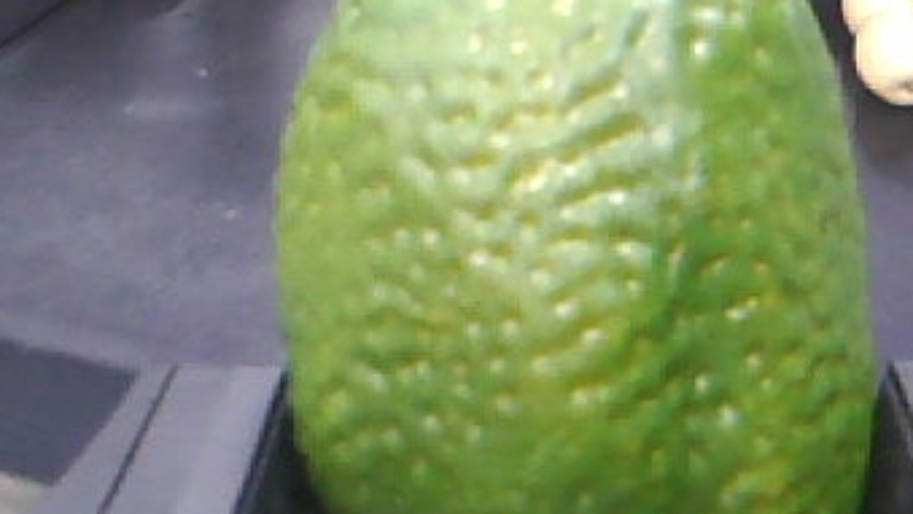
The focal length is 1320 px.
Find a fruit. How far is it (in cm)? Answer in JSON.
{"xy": [572, 265], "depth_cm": 10.4}
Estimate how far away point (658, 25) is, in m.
0.112
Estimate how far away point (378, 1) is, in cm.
12.0
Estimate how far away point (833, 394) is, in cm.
11.2
